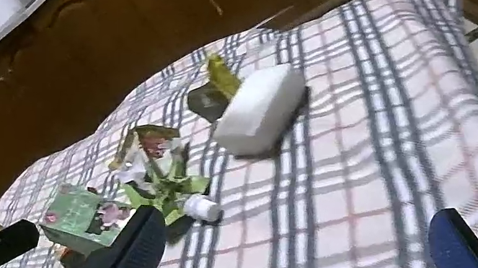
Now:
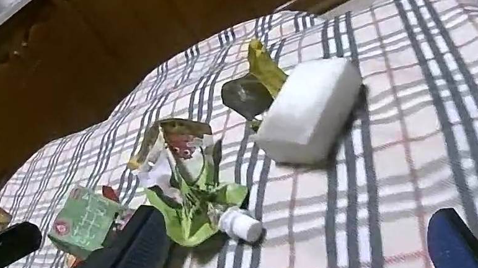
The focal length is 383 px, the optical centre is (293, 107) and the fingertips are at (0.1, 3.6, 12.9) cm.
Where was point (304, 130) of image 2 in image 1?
[252, 124]
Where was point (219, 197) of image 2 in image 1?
[184, 187]
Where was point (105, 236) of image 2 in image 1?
[89, 225]
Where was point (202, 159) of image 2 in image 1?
[171, 158]
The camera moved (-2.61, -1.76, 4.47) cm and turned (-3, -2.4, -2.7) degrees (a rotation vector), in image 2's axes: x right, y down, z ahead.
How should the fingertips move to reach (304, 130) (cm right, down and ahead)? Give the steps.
In image 1: (252, 124)
Lens distortion: small
Corrected for the turn = (252, 124) rotated by (3, 2.4, 2.7) degrees = (268, 102)
Shift in x = 268 - 304 = -36 px
Pixels from centre = 268 - 293 = -25 px
Depth = (focal length × move right - pixels from centre × move ahead) / shift = (383 × (-2.61) - (-25) × 4.47) / (-36) = (-999.63 - (-111.75)) / (-36) = -887.88 / (-36) = 24.7 cm
Right of the camera = (x - centre x) × depth / focal length = (304 - 293) × 24.7 / 383 = 0.7 cm
Down from the camera = (y - centre y) × depth / focal length = (130 - 107) × 24.7 / 383 = 1.5 cm
From the fingertips = (right, down, depth) - fingertips = (0.7, 1.5, 24.7) - (0.1, 3.6, 12.9) = (0.6, -2.1, 11.8) cm
Between the fingers? no
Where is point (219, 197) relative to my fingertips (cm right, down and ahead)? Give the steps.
In image 1: (184, 187)
Lens distortion: small
Corrected for the turn = (184, 187) rotated by (3, 2.4, 2.7) degrees = (199, 161)
Shift in y = 161 - 197 = -36 px
Pixels from centre = 161 - 107 = 54 px
Depth = (focal length × move down - pixels from centre × move ahead) / shift = (383 × (-1.76) - 54 × 4.47) / (-36) = (-674.08 - 241.38) / (-36) = -915.46 / (-36) = 25.4 cm
Right of the camera ≈ -5.1 cm
Down from the camera ≈ 6.2 cm
From the fingertips = (right, down, depth) - fingertips = (-5.1, 6.2, 25.4) - (0.1, 3.6, 12.9) = (-5.2, 2.6, 12.5) cm
Between the fingers? no
